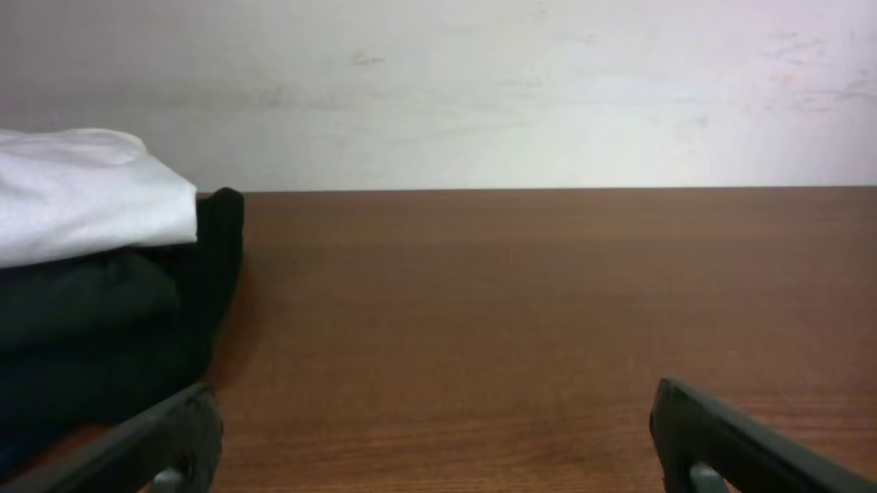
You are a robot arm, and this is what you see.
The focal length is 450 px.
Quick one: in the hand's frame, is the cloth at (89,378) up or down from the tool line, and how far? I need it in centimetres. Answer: down by 11.1
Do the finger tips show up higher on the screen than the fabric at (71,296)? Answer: no
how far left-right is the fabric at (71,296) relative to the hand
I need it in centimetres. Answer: left by 20.9
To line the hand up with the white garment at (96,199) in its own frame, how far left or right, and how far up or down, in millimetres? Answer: left by 217; down by 23
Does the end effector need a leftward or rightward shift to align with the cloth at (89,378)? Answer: left
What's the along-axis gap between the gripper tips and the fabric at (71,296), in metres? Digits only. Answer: 0.140
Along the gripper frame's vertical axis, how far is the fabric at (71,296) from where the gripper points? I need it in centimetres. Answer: down by 6.3
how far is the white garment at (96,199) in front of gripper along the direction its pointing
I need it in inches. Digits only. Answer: 7.5
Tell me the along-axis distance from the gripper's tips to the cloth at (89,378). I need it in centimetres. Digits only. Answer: 12.7
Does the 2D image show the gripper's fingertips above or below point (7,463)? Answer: above
